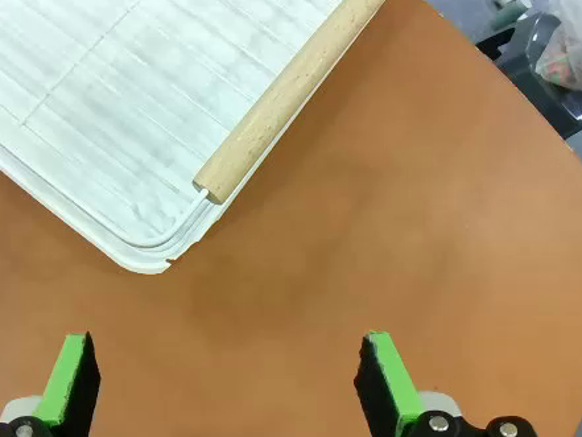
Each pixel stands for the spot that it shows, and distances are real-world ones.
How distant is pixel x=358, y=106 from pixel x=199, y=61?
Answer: They're about 112 mm apart.
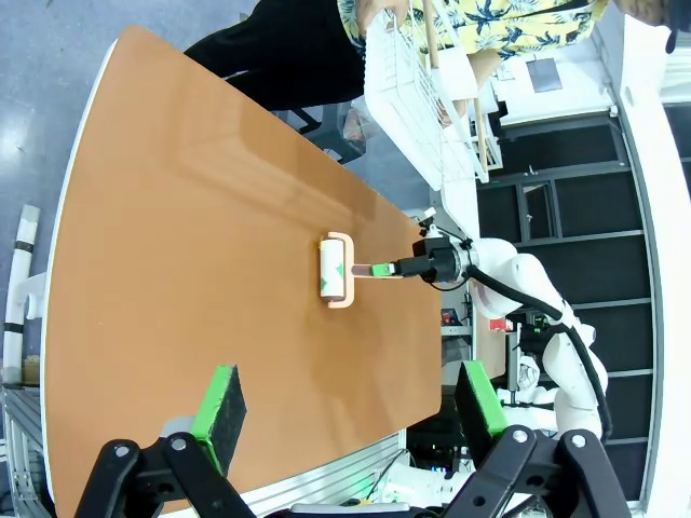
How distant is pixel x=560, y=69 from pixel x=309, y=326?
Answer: They're about 4808 mm apart.
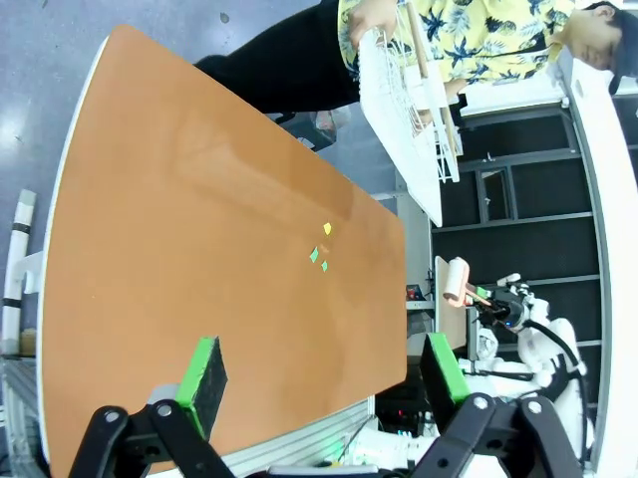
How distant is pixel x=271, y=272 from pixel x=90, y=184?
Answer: They're about 354 mm apart.
